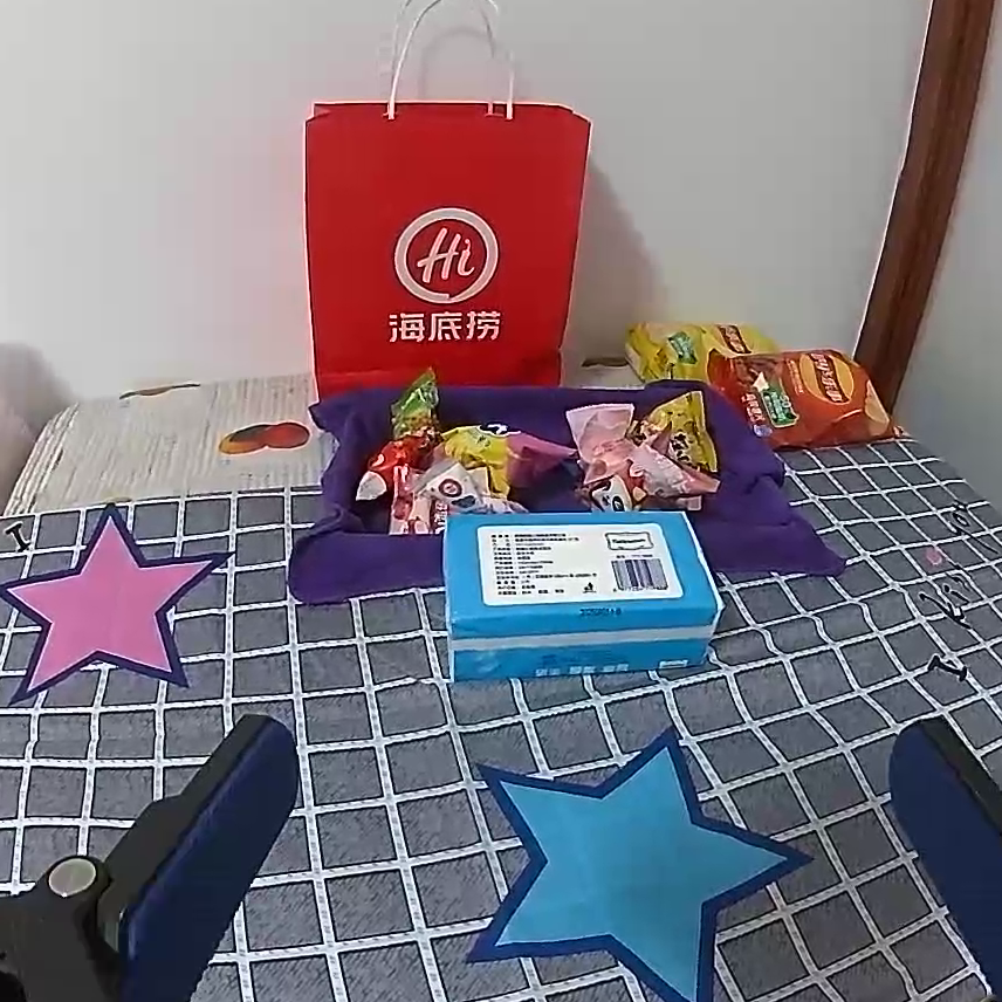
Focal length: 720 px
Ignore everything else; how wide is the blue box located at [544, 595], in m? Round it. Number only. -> 0.10
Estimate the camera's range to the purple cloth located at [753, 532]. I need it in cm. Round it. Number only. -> 51
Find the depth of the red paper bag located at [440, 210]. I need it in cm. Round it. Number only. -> 52
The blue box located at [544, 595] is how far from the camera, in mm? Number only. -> 397
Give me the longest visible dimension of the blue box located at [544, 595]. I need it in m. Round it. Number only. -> 0.16
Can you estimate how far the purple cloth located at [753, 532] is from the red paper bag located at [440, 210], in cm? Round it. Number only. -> 34
